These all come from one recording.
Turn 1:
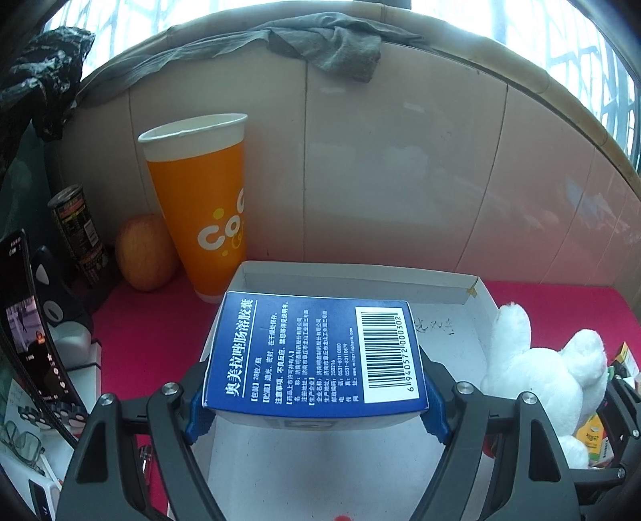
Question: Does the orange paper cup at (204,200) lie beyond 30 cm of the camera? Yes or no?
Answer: no

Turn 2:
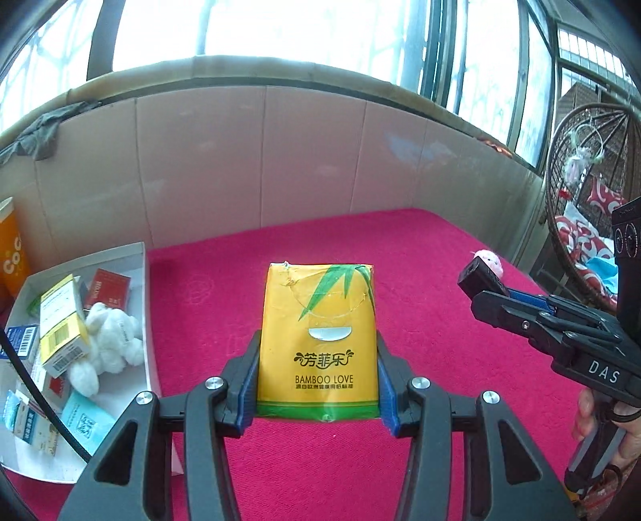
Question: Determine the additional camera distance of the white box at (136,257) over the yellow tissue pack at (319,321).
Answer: by 18.9 cm

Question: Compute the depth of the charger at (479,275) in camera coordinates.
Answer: The charger at (479,275) sits about 13.2 cm away.

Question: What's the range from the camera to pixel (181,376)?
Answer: It's 19.6 cm away.

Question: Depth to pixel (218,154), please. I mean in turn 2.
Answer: The camera is 32.2 cm from pixel (218,154).

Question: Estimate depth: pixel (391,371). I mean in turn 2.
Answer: 8.6 cm.

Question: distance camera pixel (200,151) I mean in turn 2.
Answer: Maybe 30.6 cm.

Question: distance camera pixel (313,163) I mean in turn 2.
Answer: Estimated at 41.2 cm.

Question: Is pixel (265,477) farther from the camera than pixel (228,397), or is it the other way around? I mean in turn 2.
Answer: Pixel (265,477), it's more distant.

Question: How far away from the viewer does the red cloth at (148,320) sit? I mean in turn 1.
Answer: 20.5 cm, roughly.

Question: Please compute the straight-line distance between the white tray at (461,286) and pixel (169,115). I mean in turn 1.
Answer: That's roughly 35.2 cm.

